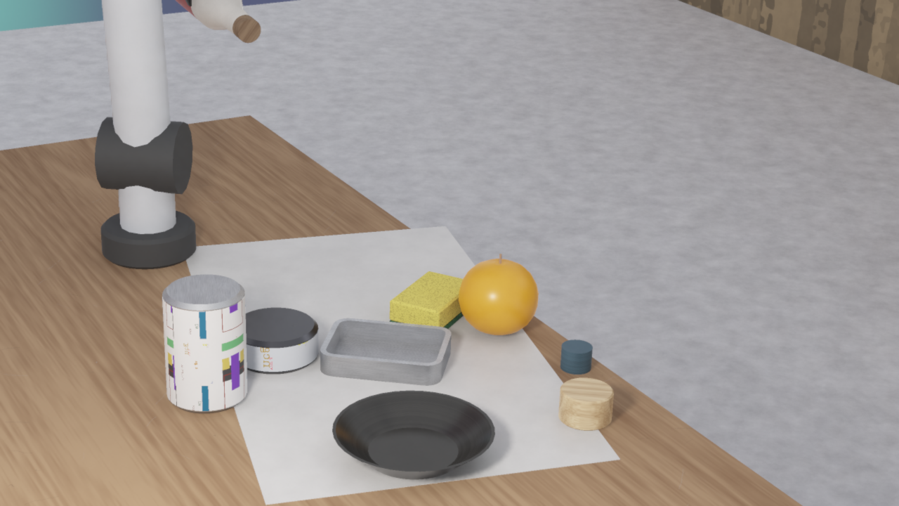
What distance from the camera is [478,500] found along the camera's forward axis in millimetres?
1276

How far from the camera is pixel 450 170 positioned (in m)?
4.471

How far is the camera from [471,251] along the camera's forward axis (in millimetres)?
3914

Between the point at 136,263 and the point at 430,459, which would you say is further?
the point at 136,263

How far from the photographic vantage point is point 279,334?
1472 mm

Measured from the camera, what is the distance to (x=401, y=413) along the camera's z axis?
1.384 m

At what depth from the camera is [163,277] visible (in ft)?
5.490

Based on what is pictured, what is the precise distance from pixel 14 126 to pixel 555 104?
1740 mm

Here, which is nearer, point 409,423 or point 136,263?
point 409,423

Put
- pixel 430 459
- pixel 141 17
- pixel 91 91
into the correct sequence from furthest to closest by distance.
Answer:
pixel 91 91, pixel 141 17, pixel 430 459

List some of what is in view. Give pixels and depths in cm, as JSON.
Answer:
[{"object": "sponge", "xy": [428, 301], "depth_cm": 156.4}, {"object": "can", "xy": [205, 343], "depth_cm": 136.4}]

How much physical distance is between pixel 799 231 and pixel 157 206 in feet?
8.972

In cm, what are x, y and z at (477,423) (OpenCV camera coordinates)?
(2.5, 15.1, 135.7)

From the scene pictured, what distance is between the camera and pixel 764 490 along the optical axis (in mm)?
1304

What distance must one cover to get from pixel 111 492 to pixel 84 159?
834mm

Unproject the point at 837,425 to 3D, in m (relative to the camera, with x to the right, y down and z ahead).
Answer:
(0.796, 0.354, 3.133)

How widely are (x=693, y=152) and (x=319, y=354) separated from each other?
10.888ft

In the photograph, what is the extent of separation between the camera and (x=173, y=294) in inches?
54.01
